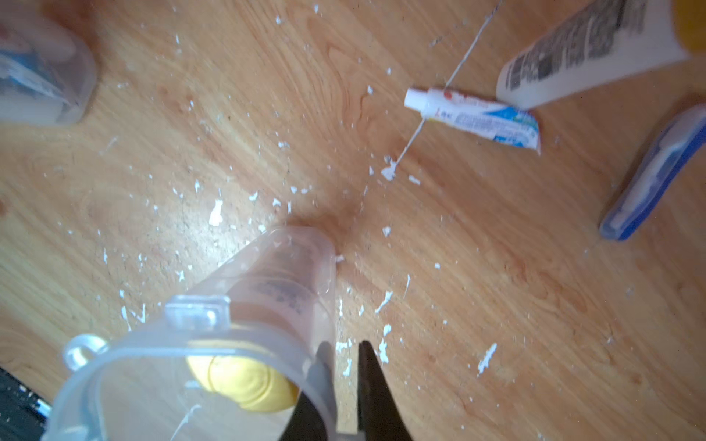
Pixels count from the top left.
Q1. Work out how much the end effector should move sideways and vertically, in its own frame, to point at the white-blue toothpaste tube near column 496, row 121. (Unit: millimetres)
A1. right by 104 millimetres, then up by 65 millimetres

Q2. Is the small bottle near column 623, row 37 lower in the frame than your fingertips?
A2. no

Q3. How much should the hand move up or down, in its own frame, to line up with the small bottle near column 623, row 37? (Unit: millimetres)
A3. up by 103 millimetres

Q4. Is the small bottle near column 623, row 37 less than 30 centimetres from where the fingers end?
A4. yes

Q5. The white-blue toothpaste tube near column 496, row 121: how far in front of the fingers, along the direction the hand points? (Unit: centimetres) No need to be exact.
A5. 12 centimetres

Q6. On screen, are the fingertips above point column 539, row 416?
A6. yes

